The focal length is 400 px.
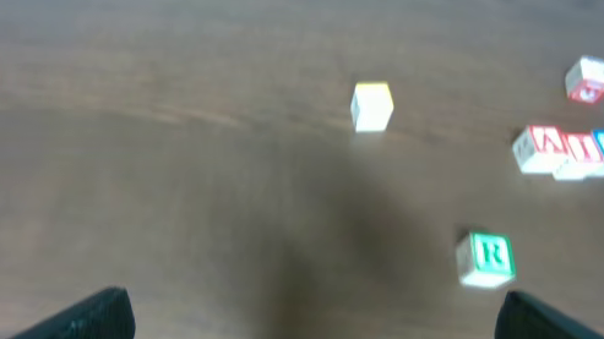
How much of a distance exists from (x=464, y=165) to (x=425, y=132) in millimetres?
47

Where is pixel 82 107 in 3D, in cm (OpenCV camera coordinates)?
(-19.9, -5.7, 36.4)

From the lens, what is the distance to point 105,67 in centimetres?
39.0

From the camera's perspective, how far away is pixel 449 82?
41.1 cm

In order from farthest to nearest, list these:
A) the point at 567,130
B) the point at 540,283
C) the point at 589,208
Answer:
the point at 567,130 > the point at 589,208 > the point at 540,283

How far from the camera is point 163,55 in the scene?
40.4 cm

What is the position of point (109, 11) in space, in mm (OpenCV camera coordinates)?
(-208, -171, 433)

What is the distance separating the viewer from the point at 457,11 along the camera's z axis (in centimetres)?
47.6

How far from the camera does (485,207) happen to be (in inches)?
13.24

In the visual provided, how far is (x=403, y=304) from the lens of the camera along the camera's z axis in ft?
0.95

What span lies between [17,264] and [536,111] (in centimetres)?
47.4

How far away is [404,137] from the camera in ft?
1.21

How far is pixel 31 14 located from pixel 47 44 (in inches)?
2.13

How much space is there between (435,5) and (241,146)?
30.7 cm

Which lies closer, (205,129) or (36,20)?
(205,129)

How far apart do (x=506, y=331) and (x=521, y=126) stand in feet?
1.15

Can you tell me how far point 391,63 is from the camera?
421 millimetres

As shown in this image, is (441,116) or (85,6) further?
(85,6)

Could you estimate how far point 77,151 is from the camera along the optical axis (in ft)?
1.12

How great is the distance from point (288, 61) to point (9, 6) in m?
0.30

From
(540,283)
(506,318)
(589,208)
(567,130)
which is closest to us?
(506,318)

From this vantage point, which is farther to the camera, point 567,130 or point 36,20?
point 36,20

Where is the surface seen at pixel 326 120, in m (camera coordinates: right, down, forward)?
(0.023, -0.046, 0.374)
